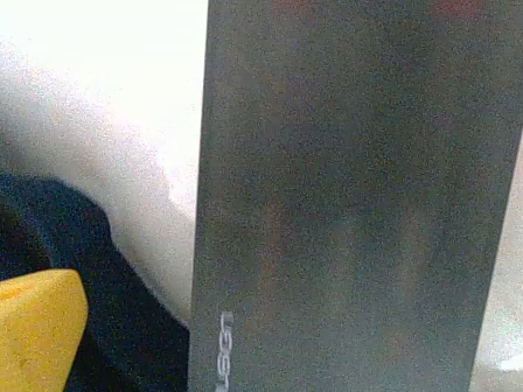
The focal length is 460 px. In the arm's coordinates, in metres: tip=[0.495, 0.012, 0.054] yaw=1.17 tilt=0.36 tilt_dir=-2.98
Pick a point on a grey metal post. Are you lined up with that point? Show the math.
Grey metal post: pixel (368, 143)
Going straight down, the gripper lands at: (319, 277)
Error right in the image ~ 0.010 m
Error up in the image ~ 0.031 m
Image right, in the arm's axes = (cos(yaw), sin(yaw)) = (cos(1.17), sin(1.17)) = (0.390, 0.921)
Image up, in the arm's axes = (-sin(yaw), cos(yaw)) = (-0.921, 0.390)
Move = error right * image right + error up * image up = 0.010 * (0.390, 0.921) + 0.031 * (-0.921, 0.390) = (-0.025, 0.021) m
New position = tip + move = (0.495, 0.012) + (-0.025, 0.021) = (0.470, 0.033) m
Length of the move = sqrt((-0.025)**2 + 0.021**2) = 0.033 m
Lined up (within 0.02 m)? 0.033 >= 0.02, so no
